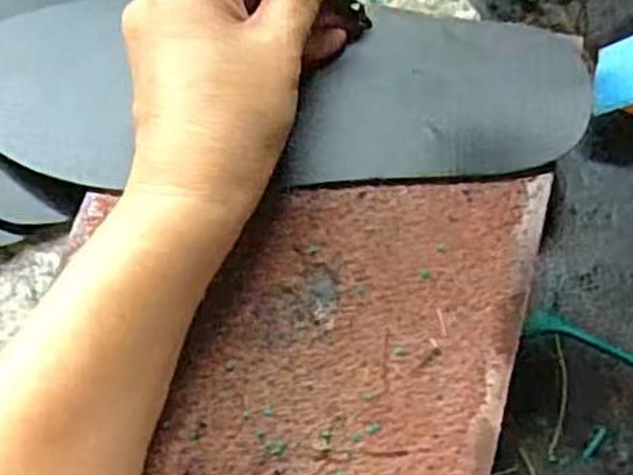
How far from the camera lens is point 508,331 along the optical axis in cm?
29.3

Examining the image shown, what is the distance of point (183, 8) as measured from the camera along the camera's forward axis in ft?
0.892

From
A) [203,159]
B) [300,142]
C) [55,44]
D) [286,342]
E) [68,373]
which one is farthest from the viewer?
[55,44]

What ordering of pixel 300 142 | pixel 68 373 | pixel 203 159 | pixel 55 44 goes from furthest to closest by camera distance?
pixel 55 44, pixel 300 142, pixel 203 159, pixel 68 373

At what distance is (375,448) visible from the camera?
0.278 m

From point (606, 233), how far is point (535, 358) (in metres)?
0.066

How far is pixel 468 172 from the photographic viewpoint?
31.8 centimetres

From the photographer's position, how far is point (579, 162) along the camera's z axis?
362mm

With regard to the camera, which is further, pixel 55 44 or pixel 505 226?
pixel 55 44

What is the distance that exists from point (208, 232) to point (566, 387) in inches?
6.31

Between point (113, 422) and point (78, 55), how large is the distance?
0.631 ft

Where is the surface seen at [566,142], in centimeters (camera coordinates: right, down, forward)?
(9.7, -3.7, 31.7)

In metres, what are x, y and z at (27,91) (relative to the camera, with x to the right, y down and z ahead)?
(-0.131, -0.066, 0.352)

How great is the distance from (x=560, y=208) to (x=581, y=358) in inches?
2.65

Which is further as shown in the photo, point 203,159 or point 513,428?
point 513,428

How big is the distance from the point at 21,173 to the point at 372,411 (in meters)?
0.183

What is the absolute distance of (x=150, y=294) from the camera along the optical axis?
25.0 cm

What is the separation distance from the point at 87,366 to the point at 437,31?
0.673 ft

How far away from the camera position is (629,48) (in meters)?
0.348

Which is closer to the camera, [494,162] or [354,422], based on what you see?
[354,422]

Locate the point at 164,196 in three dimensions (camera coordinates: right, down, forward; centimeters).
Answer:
(-5.1, -1.4, 26.3)

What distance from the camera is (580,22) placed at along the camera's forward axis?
15.36 inches

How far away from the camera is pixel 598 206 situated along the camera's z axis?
354mm
